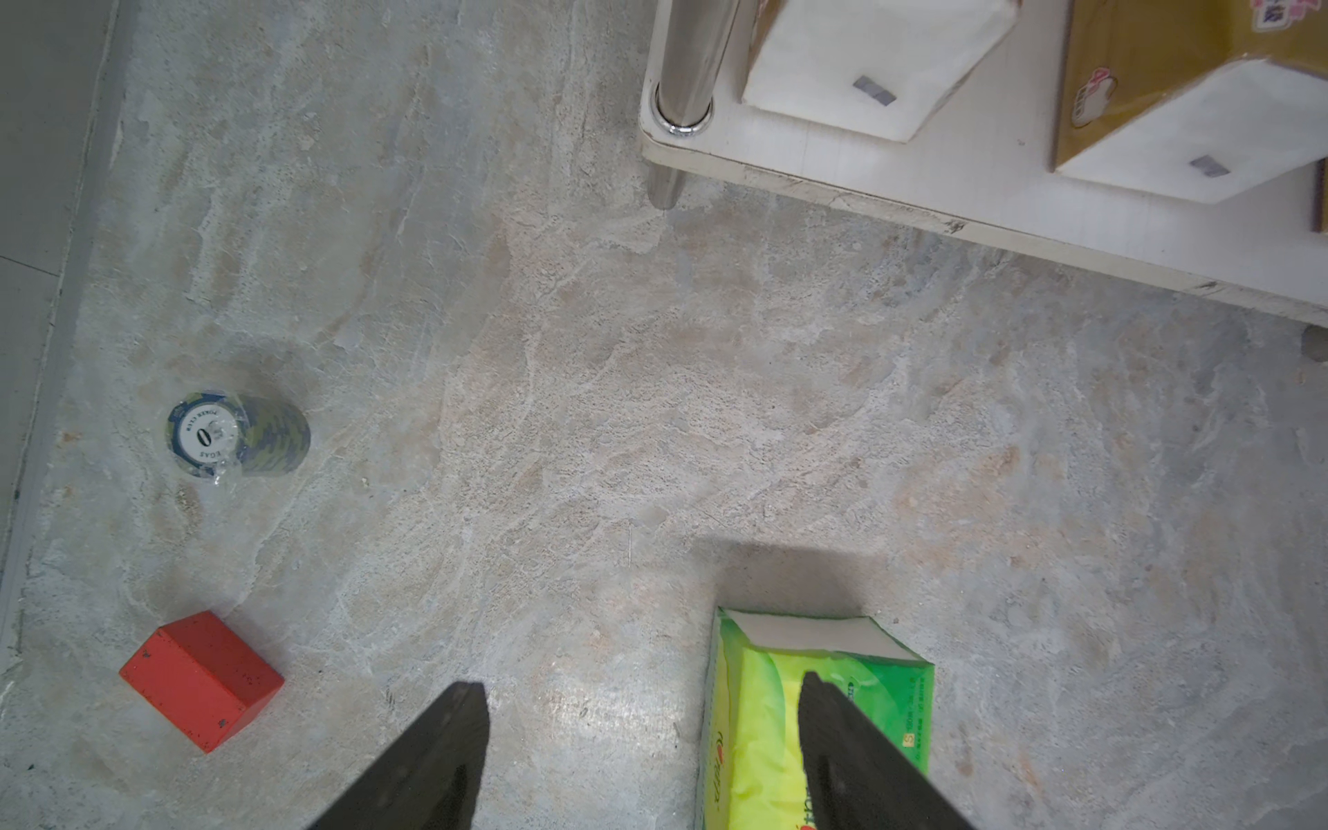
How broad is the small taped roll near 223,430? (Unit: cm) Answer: Maybe 3.1 cm.
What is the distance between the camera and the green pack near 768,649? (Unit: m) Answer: About 0.217 m.
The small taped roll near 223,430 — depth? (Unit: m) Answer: Estimated at 0.217 m.
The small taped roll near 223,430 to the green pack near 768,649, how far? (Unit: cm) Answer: Just about 27.2 cm.
